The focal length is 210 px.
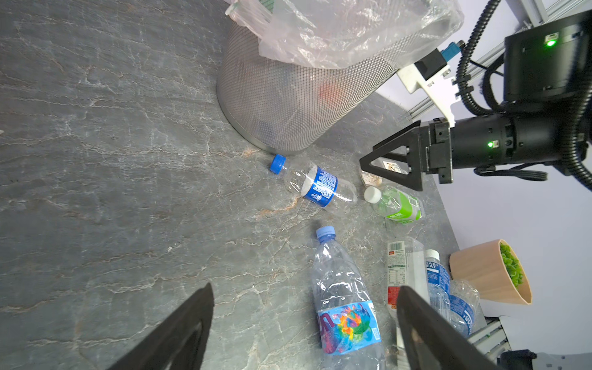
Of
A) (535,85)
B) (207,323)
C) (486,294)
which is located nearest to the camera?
(207,323)

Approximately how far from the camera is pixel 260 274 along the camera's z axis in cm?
29.0

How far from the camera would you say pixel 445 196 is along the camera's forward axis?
73.9 cm

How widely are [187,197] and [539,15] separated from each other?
3.213 feet

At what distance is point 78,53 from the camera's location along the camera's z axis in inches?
10.61

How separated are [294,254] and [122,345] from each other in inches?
8.35

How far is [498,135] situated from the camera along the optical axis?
0.220 m

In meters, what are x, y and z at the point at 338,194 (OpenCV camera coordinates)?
(0.077, 0.023, 0.416)

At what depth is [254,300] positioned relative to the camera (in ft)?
0.897

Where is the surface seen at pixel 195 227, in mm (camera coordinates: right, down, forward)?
(-134, 55, 267)

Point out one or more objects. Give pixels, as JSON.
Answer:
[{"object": "clear bag", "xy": [336, 31]}]

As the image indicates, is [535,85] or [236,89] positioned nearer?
[535,85]

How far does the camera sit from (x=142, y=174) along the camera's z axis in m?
0.258

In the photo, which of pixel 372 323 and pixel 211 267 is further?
pixel 372 323

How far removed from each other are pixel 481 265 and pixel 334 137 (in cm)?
45.9

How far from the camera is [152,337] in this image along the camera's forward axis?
0.065 m

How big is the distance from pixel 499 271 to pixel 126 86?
2.552 feet

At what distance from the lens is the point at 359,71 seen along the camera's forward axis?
226 millimetres
